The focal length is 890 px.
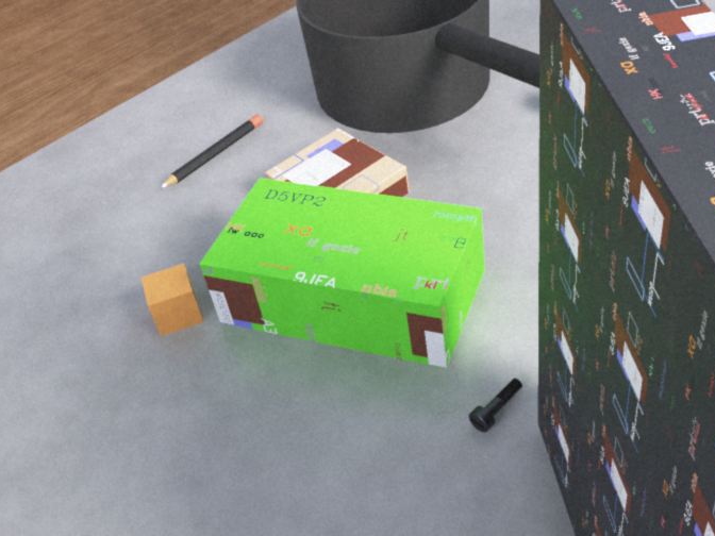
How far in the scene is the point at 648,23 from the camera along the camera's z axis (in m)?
0.31

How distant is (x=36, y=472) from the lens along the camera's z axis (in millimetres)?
570

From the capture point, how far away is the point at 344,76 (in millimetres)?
759

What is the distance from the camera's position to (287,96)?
2.797 ft

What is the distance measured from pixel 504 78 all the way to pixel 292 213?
0.993 feet

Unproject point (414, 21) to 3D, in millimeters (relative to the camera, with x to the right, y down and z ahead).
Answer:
(57, -246, 885)

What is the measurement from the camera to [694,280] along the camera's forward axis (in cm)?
24.0

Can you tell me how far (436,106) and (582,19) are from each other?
453 millimetres

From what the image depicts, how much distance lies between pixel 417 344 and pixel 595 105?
0.30 meters

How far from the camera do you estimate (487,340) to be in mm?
597

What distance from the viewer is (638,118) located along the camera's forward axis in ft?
0.90

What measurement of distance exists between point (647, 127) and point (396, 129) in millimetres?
521

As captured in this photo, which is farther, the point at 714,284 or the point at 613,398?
the point at 613,398

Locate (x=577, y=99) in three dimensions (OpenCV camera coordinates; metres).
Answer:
(0.080, -0.062, 0.323)

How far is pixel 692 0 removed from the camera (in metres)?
0.32

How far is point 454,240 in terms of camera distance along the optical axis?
22.95 inches

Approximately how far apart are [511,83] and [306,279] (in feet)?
1.14

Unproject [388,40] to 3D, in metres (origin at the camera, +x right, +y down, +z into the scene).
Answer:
(0.025, -0.184, 0.719)

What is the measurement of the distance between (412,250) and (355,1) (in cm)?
37.6
